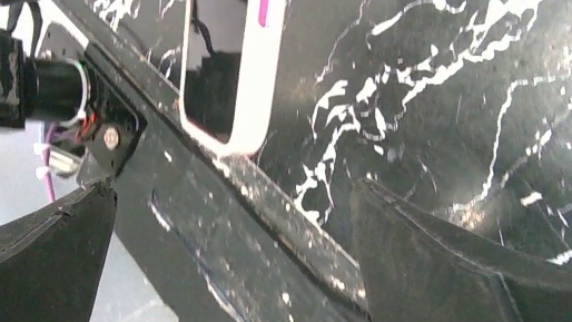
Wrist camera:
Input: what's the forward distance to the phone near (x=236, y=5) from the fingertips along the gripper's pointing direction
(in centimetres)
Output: It's 4.2 centimetres.
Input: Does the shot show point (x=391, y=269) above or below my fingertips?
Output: In the shot, point (x=391, y=269) is below the fingertips.
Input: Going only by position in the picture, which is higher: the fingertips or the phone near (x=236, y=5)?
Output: In the picture, the phone near (x=236, y=5) appears higher than the fingertips.
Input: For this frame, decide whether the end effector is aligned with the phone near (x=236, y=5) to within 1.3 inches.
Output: No.
